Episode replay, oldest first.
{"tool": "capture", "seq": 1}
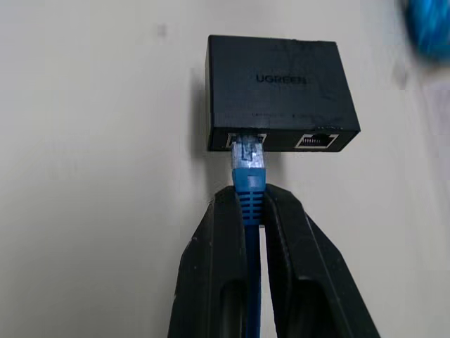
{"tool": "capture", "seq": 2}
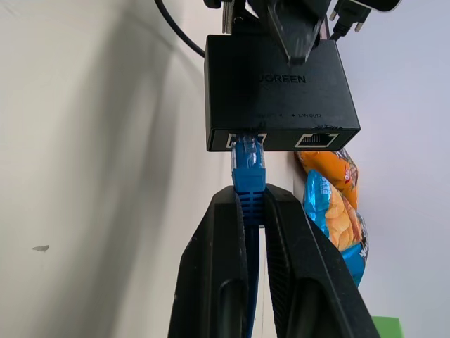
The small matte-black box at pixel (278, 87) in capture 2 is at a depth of 10cm.
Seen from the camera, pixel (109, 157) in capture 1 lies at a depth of 12cm.
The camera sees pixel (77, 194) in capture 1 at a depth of 11cm.
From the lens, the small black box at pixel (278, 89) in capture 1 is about 10cm away.
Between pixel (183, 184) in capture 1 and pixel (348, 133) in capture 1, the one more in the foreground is pixel (348, 133) in capture 1.
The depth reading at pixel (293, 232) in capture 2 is 7cm.
